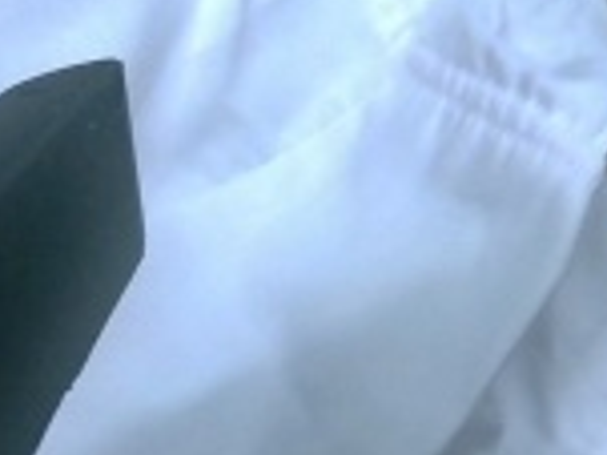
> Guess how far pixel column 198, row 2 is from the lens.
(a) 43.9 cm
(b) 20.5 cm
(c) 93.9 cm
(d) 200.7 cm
b
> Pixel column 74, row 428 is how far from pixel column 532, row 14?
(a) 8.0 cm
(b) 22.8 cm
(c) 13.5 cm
c
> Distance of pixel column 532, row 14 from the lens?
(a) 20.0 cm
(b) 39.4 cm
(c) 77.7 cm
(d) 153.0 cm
a
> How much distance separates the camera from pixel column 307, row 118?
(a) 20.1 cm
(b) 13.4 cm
a
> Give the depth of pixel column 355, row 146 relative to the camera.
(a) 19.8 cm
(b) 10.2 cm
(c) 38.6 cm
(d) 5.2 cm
a
